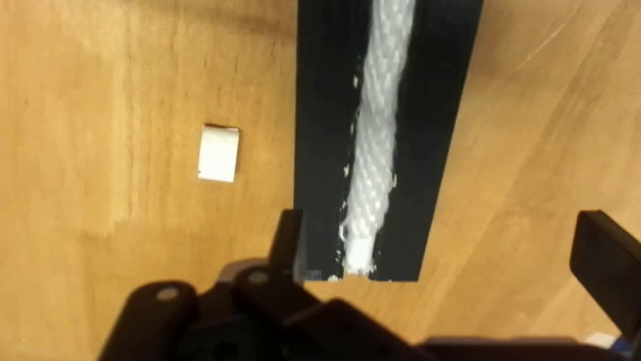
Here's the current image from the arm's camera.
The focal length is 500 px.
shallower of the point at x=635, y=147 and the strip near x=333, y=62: the strip near x=333, y=62
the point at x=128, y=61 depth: 26.1 centimeters
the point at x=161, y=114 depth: 27.9 centimeters
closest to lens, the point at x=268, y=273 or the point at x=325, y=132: the point at x=268, y=273
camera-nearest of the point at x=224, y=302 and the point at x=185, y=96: the point at x=224, y=302
